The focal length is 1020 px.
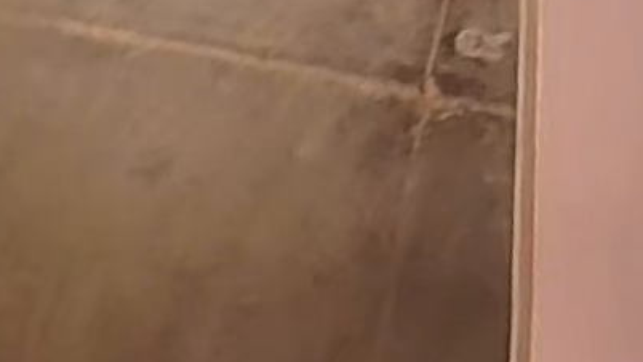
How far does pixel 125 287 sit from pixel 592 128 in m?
0.839

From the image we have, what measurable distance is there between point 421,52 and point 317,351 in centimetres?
60.3

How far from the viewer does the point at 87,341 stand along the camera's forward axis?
1729 millimetres

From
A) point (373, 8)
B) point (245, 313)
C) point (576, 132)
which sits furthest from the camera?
point (373, 8)

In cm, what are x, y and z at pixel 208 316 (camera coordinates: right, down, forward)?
(-19.1, 22.9, 171.0)

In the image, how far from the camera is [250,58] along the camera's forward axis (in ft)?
6.236

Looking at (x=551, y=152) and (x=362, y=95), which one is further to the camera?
(x=362, y=95)

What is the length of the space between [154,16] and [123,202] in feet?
1.283

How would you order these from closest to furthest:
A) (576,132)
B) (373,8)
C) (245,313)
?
(576,132) → (245,313) → (373,8)

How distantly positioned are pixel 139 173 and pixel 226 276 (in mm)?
258

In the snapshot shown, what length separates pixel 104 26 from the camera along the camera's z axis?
6.410 feet

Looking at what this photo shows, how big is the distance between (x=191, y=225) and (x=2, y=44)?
1.772ft

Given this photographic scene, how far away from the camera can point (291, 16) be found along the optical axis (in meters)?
1.923

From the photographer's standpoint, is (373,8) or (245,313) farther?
(373,8)

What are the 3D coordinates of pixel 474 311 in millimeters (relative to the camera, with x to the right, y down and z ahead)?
(256, 220, 1739)

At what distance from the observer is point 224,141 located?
181.8cm

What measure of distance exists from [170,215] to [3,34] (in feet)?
1.684

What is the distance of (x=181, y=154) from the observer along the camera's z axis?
1.819 metres

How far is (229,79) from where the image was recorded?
188.1 cm

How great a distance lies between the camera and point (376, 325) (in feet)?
5.639

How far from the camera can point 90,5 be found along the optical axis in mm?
1967

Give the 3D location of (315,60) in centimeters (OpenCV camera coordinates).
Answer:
(-1.1, -22.2, 187.5)

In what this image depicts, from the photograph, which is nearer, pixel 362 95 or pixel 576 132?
pixel 576 132
